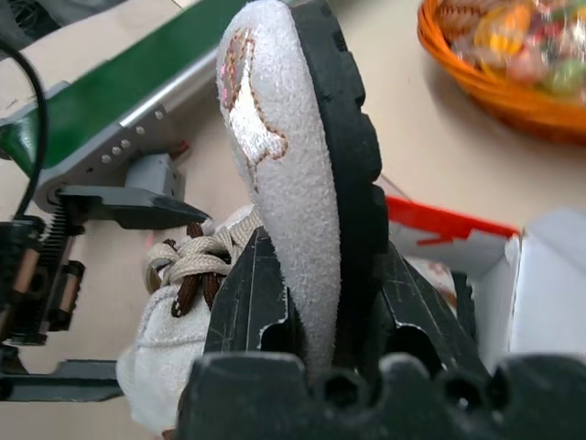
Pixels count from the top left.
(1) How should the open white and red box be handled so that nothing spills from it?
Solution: Keep it upright and level
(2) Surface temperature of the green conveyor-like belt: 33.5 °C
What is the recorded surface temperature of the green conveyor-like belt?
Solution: The recorded surface temperature of the green conveyor-like belt is 33.5 °C.
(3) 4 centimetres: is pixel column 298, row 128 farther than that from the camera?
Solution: Yes.
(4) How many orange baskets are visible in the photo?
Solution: One basket
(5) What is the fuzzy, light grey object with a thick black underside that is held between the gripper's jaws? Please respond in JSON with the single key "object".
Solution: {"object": "shoe"}
